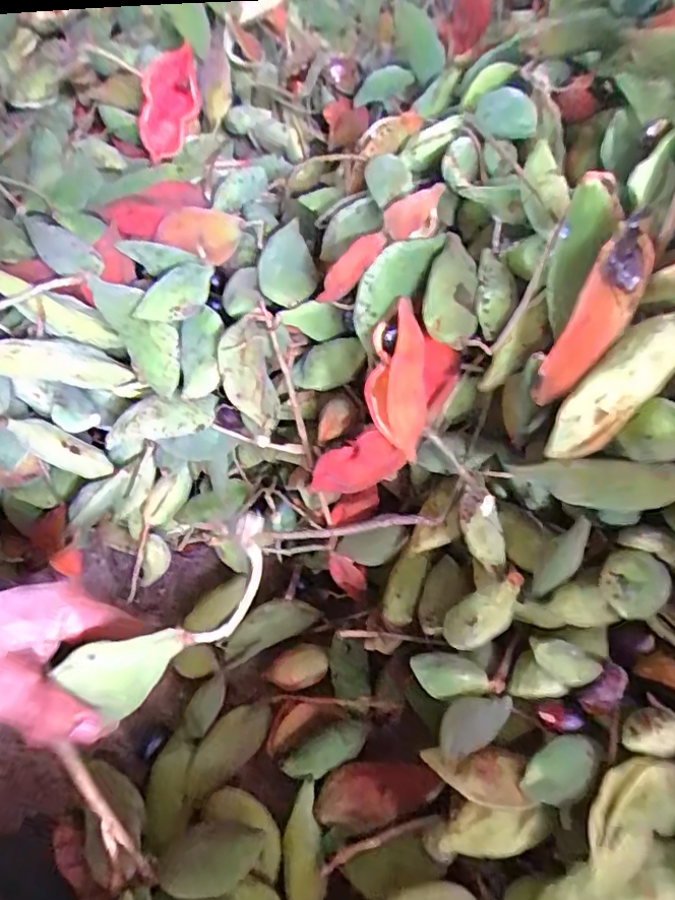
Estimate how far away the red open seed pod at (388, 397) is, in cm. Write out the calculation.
Edges: (409, 300), (321, 494)
Real size ≈ 15.5 cm
Apparent size = sqrt((409 - 321)^2 + (494 - 300)^2) = 213 px
Focal length ≈ 570 px
Depth = focal length * real size / apparent size = 570 * 15.5 / 213 = 41.5 cm
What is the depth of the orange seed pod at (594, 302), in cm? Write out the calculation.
Edges: (645, 217), (547, 405)
Real size ≈ 11.8 cm
Apparent size = sqrt((645 - 547)^2 + (405 - 217)^2) = 212 px
Depth = focal length * real size / apparent size = 570 * 11.8 / 212 = 31.7 cm
